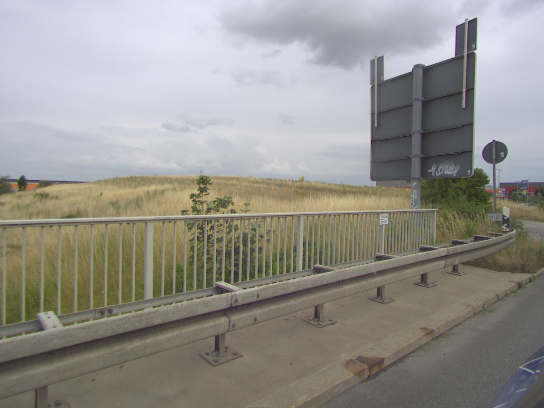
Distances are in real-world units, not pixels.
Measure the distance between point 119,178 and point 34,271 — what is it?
1864 inches

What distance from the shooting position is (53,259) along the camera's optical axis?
14.9 meters

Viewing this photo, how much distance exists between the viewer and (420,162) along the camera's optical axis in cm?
1099

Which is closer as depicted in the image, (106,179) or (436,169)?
(436,169)

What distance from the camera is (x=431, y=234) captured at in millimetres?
7957

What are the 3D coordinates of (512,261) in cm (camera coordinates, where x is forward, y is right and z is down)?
(719, 495, 115)

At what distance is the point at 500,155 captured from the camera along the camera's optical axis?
9324 mm

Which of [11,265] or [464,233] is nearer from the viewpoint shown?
[464,233]

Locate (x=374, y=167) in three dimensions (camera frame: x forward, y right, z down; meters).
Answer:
(12.85, 3.85, -1.34)

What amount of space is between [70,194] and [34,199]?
3.86 meters

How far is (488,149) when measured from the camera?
31.5ft

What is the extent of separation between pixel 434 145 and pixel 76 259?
15.0 metres

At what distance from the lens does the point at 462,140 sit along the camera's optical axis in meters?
10.2

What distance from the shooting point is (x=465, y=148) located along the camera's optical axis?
10.0m

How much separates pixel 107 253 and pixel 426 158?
41.8 ft

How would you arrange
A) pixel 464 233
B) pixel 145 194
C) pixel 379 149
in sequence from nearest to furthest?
pixel 464 233 < pixel 379 149 < pixel 145 194

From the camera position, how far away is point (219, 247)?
19.4 feet

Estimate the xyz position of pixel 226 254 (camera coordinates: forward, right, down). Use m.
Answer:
(10.77, -1.47, 1.55)

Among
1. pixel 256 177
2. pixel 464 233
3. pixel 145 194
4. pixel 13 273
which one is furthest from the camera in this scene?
pixel 256 177

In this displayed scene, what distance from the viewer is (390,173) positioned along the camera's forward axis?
12.3m

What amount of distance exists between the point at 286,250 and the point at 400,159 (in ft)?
18.2

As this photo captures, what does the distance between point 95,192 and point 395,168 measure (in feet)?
117

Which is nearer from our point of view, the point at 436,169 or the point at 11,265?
the point at 436,169
